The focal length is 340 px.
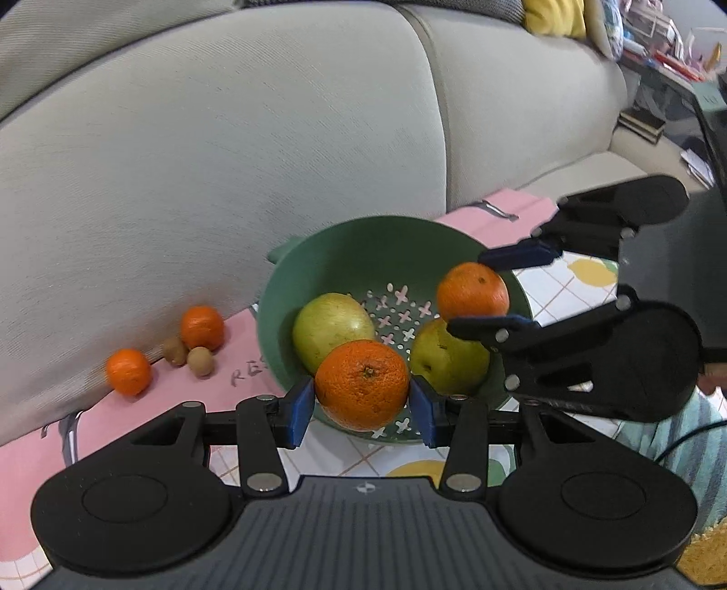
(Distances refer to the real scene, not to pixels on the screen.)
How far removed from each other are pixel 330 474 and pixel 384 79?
381mm

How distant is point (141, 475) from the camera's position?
52 mm

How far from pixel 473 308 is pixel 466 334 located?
20 mm

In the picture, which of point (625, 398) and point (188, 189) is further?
point (188, 189)

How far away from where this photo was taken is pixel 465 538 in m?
0.045

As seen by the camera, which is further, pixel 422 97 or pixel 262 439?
pixel 422 97

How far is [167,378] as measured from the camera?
10.83 inches

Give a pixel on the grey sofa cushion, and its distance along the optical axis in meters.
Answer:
[227,159], 0.258 meters

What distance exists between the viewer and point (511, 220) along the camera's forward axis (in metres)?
0.401

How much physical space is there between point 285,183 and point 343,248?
8.7 centimetres

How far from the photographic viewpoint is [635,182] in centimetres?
12.2

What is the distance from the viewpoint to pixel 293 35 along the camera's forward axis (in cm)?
24.7

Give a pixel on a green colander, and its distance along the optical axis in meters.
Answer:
(377, 241), 0.294 meters

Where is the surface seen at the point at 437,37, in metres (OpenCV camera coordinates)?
(0.092, -0.338, 0.326)

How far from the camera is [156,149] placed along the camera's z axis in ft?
0.722

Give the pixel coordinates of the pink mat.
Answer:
(136, 418)

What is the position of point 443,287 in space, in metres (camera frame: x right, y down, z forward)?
(0.044, -0.009, 0.190)

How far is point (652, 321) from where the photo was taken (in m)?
0.088

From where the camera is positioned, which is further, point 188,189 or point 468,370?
point 188,189

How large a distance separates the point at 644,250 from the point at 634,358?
0.049 metres
